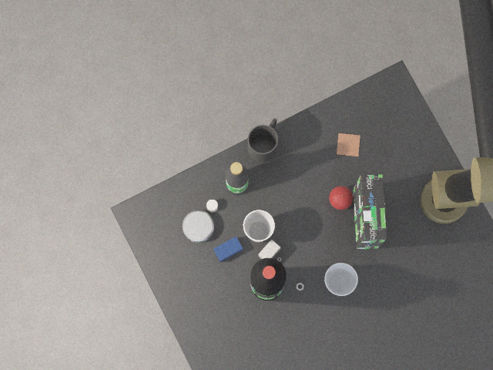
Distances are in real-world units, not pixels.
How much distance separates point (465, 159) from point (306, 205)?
897 millimetres

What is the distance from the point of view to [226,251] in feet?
9.541

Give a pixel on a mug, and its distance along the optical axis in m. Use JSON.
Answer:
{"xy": [263, 142], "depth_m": 2.991}

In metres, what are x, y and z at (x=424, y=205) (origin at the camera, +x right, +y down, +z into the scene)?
(0.478, 0.055, 2.926)

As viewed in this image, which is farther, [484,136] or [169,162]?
[169,162]

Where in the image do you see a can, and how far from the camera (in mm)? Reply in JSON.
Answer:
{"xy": [198, 226], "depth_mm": 2918}

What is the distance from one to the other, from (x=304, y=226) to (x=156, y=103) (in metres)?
0.943

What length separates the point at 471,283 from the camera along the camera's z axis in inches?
115.07

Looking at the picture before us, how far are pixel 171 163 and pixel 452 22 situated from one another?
1073mm

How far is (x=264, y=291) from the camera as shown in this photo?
2684 millimetres

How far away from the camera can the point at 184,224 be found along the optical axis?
2.919 metres

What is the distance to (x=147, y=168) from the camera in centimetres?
363.9

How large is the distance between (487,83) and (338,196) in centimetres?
68.5

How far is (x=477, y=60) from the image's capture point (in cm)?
235.2

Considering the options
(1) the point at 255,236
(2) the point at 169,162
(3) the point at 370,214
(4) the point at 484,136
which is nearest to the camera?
(4) the point at 484,136

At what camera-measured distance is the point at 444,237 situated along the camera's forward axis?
2946 mm

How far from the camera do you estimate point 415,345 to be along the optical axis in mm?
2893

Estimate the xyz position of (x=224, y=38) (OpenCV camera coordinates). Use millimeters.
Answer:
(-75, -501, 3721)

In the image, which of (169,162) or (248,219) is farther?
(169,162)
